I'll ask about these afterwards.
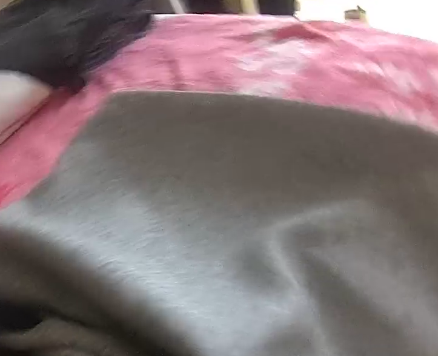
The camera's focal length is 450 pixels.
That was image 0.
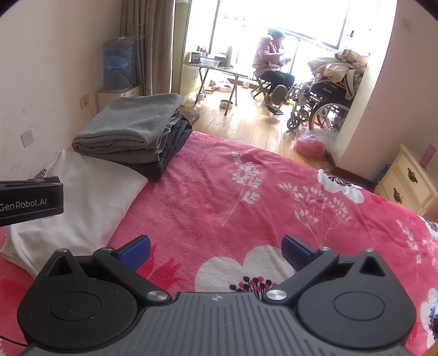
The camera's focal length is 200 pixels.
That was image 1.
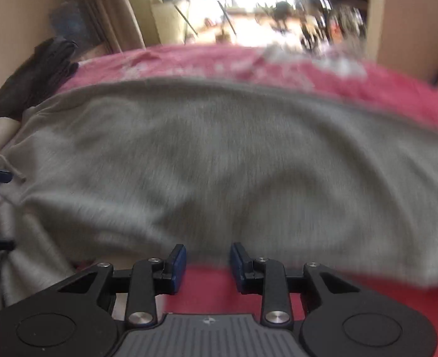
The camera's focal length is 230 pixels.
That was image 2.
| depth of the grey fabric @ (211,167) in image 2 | 21 centimeters |
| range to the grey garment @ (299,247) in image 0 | 21 centimeters |
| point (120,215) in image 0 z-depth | 26 centimeters |
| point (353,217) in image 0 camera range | 23 centimeters |
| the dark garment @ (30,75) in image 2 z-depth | 36 centimeters |
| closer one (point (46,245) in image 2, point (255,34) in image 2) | point (46,245) in image 2 |
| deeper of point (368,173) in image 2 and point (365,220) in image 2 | point (368,173) in image 2 |
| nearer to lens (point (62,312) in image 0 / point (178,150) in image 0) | point (62,312) in image 0 |
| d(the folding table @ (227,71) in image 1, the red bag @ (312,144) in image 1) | 95 centimeters |
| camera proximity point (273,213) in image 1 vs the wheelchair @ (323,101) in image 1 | point (273,213) in image 1 |
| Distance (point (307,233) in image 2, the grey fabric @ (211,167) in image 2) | 10 centimeters |
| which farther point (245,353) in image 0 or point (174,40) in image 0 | point (174,40) in image 0 |
